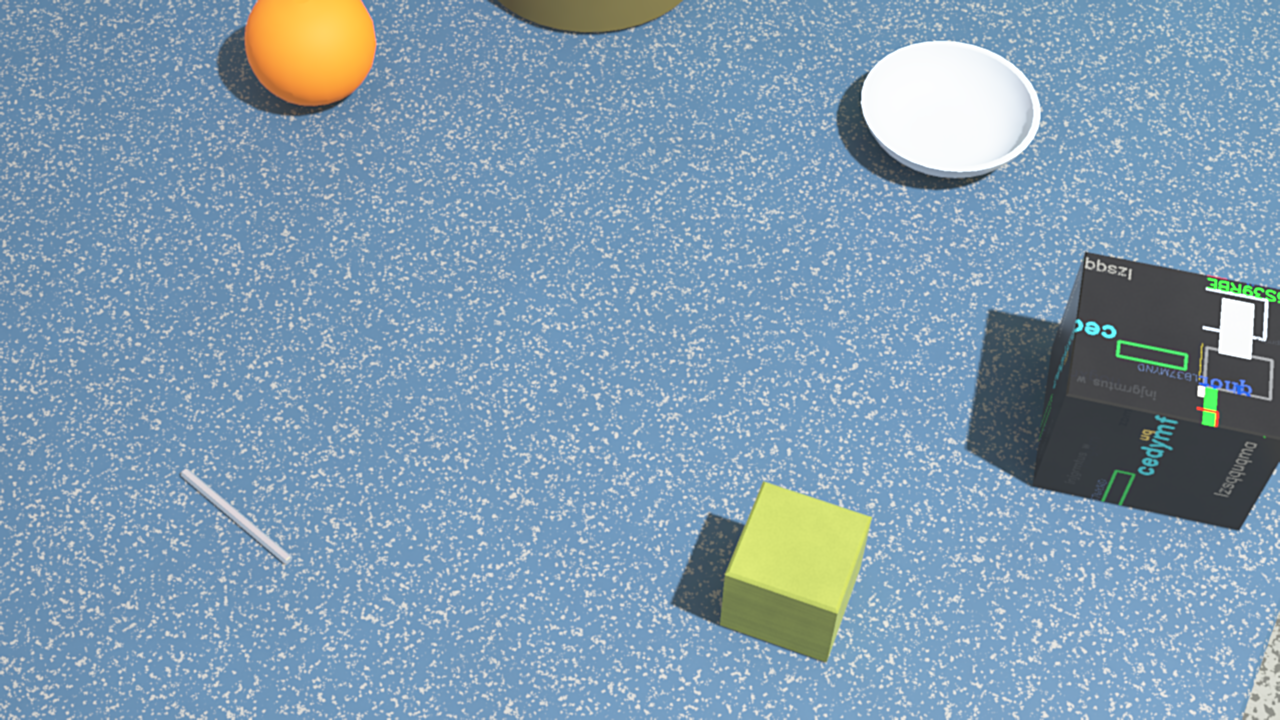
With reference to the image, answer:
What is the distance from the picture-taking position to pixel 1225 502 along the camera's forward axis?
2.382 ft

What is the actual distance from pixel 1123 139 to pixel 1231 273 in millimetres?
94

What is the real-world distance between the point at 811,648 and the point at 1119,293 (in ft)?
0.649

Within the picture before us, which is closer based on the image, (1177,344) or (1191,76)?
(1177,344)

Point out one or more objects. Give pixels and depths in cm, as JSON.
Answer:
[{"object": "box", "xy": [1163, 392], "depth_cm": 69.5}]

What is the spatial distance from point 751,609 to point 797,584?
0.028 meters

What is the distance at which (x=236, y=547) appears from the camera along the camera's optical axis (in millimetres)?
733

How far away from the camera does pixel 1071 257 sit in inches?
32.58

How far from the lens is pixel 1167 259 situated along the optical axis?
2.714 feet

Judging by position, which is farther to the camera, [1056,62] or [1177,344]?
[1056,62]

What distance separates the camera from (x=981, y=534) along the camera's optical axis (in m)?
0.739

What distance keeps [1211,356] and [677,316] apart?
23.9cm

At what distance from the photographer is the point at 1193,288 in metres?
0.726

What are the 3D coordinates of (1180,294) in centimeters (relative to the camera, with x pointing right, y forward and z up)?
(22.7, 72.4, 2.8)

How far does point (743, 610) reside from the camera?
0.694m

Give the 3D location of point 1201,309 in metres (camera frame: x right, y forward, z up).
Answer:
(0.235, 0.719, 0.021)

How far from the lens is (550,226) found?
837 mm
